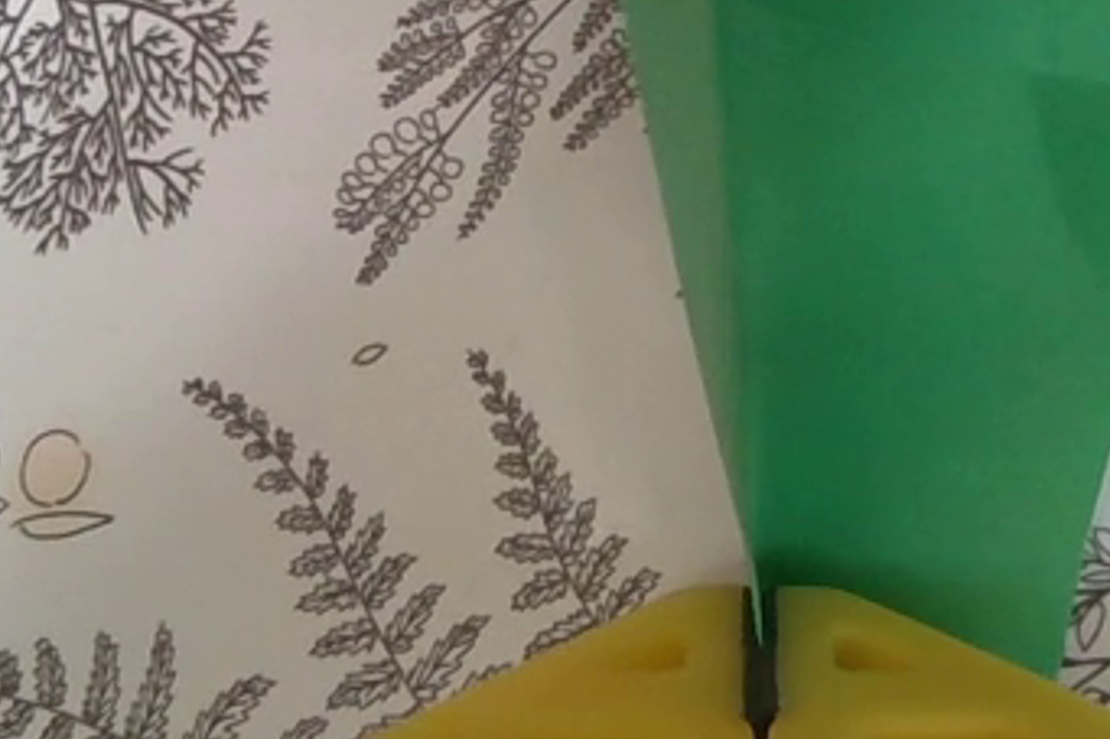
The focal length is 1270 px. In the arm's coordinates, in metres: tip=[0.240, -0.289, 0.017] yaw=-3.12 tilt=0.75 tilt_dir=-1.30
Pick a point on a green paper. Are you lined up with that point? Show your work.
Green paper: pixel (916, 122)
Going straight down, the gripper lands at: (774, 646)
Offset right in the image ≈ 0.014 m
Offset up in the image ≈ 0.040 m
Image right, in the arm's axes = (cos(yaw), sin(yaw)) = (cos(-3.12), sin(-3.12)) = (-1.000, -0.022)
Image up, in the arm's axes = (-sin(yaw), cos(yaw)) = (0.022, -1.000)
Move = offset right × image right + offset up × image up = 0.014 × (-1.000, -0.022) + 0.040 × (0.022, -1.000) = (-0.013, -0.040) m
Target = tip + move = (0.240, -0.289) + (-0.013, -0.040) = (0.227, -0.329) m
Length of the move = √((-0.013)² + (-0.040)²) = 0.042 m
Lined up (within 0.02 m)? 0.042 ≥ 0.02, so no
